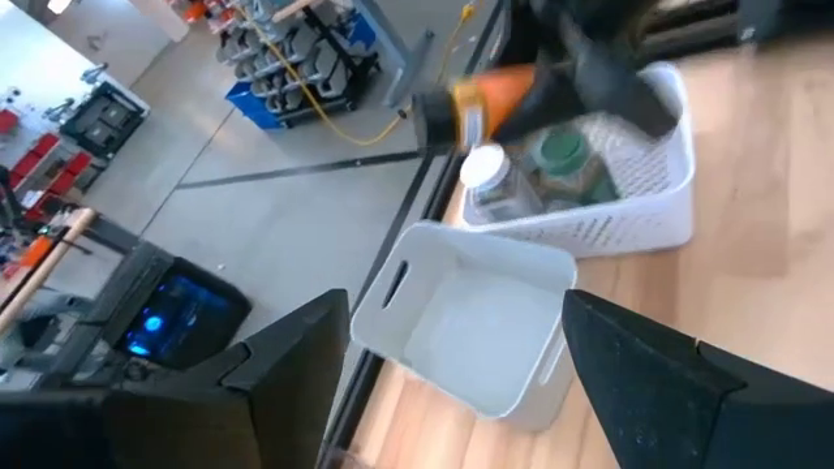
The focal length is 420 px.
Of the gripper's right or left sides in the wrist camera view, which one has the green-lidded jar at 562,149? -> Right
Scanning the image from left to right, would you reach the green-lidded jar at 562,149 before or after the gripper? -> After
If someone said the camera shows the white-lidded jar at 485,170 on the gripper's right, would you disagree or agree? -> Agree
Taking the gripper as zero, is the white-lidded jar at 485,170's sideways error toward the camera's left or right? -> Right
